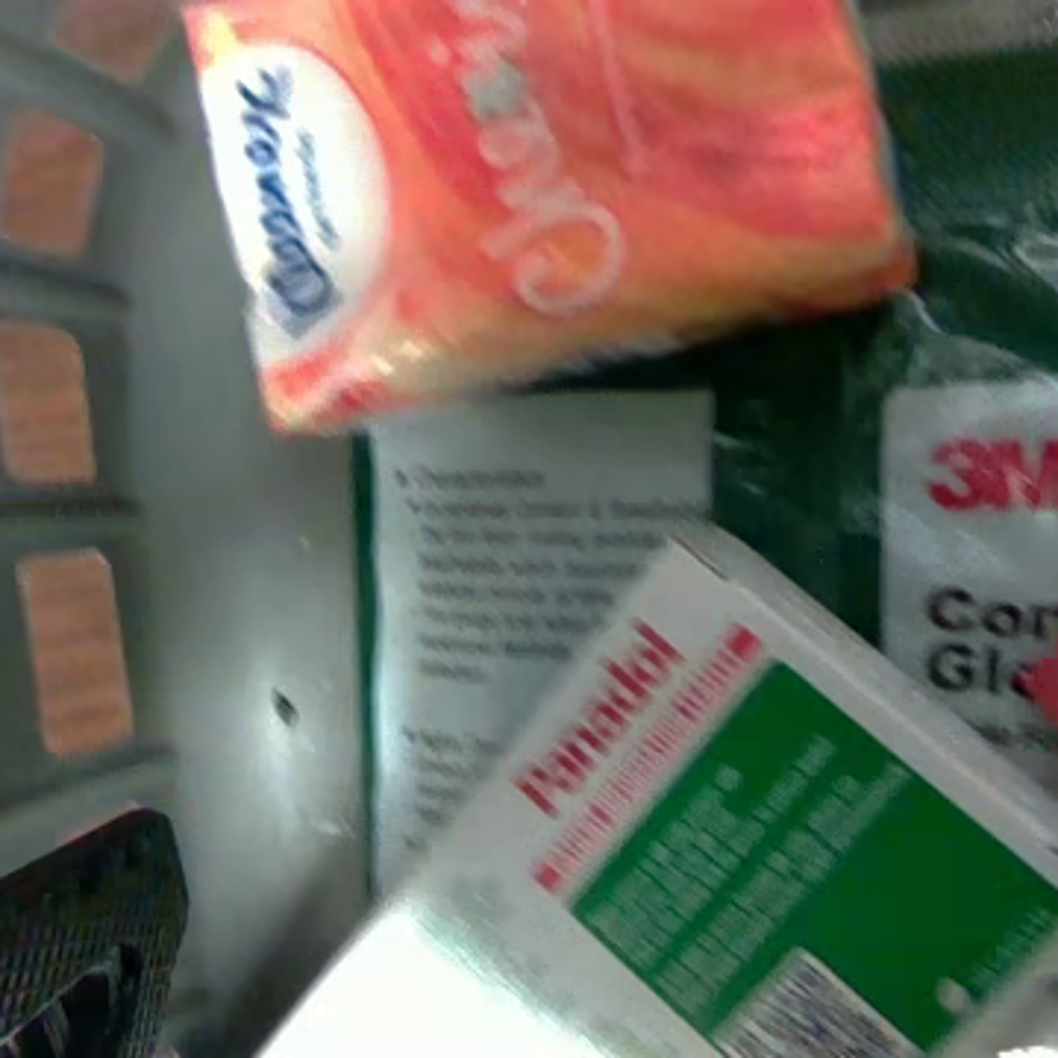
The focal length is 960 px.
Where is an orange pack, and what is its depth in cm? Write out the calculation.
Location: (545, 180)
Edges: (230, 223), (875, 91)
Size in the image = √((875 - 230)² + (223 - 91)²) = 658 px
Real size ≈ 7.1 cm
Distance = focal length × real size / size in the image = 960 × 7.1 / 658 = 10.4 cm
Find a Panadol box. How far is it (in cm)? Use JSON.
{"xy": [747, 871], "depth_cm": 9.0}
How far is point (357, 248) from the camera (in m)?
0.105
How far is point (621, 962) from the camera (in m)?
0.094
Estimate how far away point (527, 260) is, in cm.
10.1
